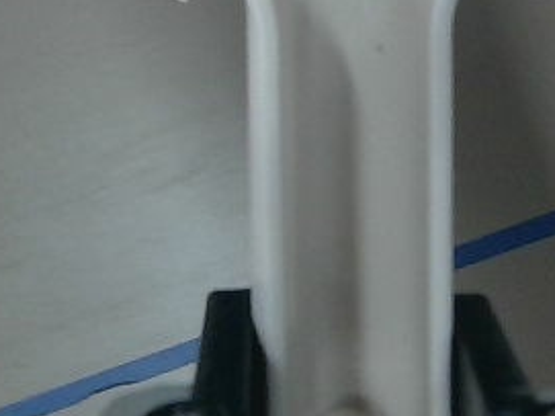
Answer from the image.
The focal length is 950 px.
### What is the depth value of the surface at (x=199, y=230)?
about 0.378 metres

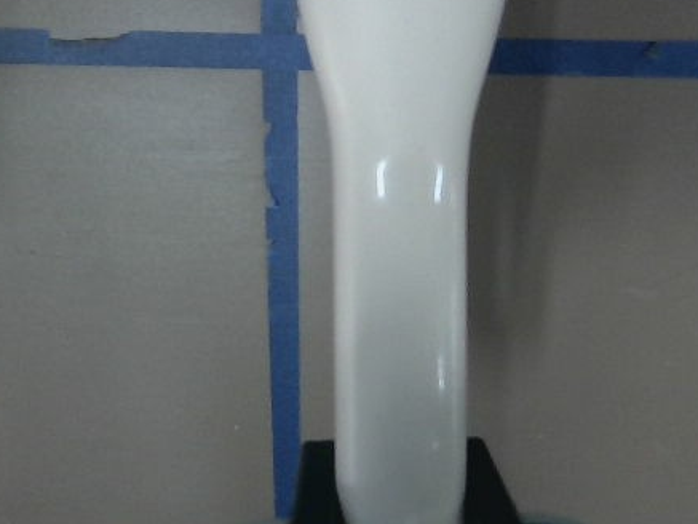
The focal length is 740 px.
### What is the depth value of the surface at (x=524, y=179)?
about 0.213 metres

